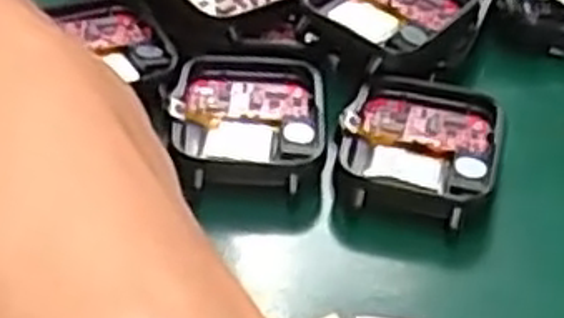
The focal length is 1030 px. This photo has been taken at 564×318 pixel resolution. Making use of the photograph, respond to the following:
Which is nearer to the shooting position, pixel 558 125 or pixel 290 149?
pixel 290 149

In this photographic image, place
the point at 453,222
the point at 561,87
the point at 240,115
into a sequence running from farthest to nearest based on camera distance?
the point at 561,87 > the point at 240,115 > the point at 453,222

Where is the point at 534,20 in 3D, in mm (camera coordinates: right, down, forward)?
(70, -38, 287)

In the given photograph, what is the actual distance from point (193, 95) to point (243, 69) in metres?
0.017

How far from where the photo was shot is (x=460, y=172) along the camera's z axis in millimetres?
241

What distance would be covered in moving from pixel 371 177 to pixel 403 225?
13mm

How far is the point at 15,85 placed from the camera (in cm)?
18.2

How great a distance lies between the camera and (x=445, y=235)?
0.765ft

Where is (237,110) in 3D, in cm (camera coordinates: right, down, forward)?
(-1.1, -1.2, 25.6)

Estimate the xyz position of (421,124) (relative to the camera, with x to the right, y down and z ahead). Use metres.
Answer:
(0.034, -0.009, 0.255)

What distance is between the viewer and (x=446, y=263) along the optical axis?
9.21 inches

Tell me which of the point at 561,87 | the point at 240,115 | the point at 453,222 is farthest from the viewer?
the point at 561,87

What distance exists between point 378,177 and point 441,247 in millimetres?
21

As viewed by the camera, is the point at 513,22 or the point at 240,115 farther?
the point at 513,22

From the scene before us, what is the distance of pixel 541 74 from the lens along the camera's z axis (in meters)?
0.289

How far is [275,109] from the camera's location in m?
0.257

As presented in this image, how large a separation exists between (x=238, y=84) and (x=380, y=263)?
0.060 metres

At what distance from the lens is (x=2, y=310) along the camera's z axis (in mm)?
129

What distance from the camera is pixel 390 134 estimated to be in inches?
9.92

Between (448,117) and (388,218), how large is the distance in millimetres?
35

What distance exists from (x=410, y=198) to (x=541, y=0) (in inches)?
3.46

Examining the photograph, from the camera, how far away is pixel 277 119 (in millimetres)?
255

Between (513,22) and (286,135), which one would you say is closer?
(286,135)
